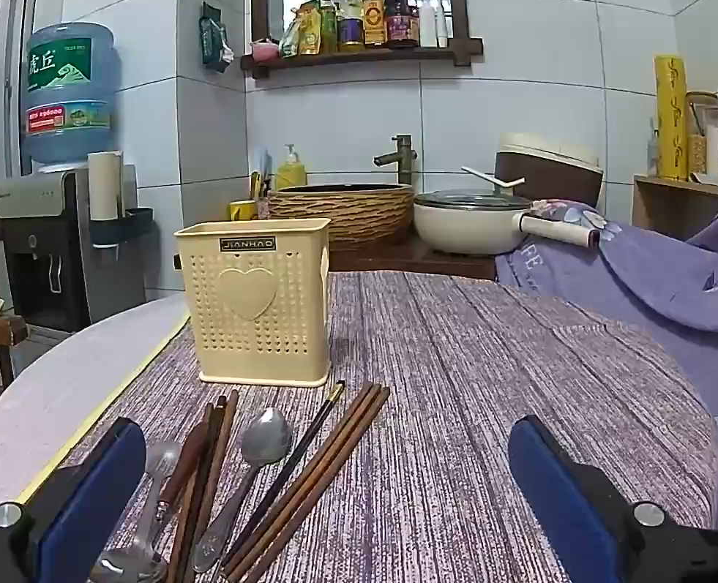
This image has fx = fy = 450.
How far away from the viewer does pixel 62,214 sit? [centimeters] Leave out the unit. 89.9
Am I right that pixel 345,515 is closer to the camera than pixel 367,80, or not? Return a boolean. True
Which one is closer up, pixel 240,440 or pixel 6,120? pixel 240,440
